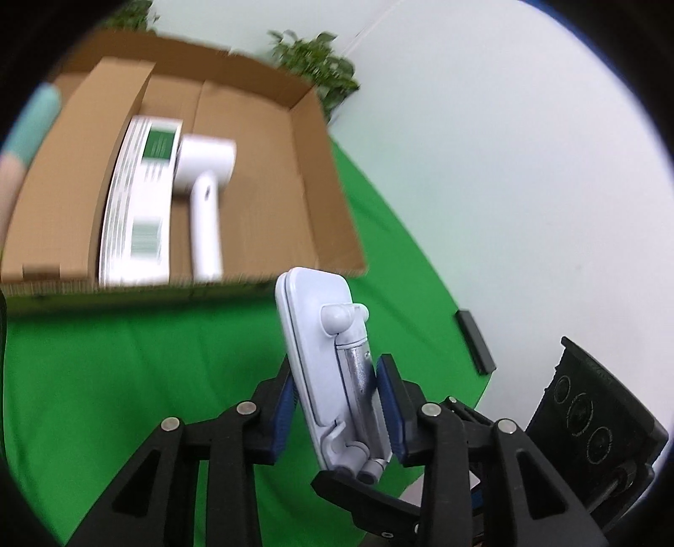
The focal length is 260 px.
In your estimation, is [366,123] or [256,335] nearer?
[256,335]

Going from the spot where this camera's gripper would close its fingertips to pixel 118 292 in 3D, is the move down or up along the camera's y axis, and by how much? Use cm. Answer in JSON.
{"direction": "up", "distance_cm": 3.2}

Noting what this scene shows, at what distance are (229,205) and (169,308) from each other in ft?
0.442

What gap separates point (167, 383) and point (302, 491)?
0.143 meters

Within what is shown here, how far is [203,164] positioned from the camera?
19.3 centimetres

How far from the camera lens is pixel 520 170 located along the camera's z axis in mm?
466

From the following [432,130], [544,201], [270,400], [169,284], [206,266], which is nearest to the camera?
[270,400]

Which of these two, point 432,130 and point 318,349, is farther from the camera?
point 432,130

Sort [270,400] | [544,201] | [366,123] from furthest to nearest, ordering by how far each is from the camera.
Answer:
[366,123]
[544,201]
[270,400]

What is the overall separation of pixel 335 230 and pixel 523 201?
498 millimetres

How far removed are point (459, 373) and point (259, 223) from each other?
434 millimetres

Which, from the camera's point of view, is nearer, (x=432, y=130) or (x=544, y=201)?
(x=544, y=201)

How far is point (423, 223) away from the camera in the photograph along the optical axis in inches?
26.77

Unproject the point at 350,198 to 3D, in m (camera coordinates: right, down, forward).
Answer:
(0.030, -0.213, 0.578)

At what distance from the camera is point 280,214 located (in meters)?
0.306

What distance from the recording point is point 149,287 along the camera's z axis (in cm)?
14.3

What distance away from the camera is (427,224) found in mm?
674

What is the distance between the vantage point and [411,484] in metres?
0.245

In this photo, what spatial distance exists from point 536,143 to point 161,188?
0.745m

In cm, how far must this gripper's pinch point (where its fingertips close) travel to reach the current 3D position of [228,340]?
12.6

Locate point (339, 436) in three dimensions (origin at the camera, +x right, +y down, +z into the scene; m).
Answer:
(0.001, 0.065, 0.099)

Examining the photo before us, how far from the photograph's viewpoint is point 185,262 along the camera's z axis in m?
0.202

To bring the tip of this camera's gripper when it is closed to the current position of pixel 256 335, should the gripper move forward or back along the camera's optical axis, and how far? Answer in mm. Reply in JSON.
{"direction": "forward", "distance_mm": 101}

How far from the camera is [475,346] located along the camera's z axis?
19.79 inches

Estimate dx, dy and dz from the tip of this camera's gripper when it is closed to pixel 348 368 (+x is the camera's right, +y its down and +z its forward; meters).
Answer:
(0.005, 0.000, -0.021)

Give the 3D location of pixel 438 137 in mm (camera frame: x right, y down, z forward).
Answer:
(292, -439, 612)

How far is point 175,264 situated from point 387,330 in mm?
292
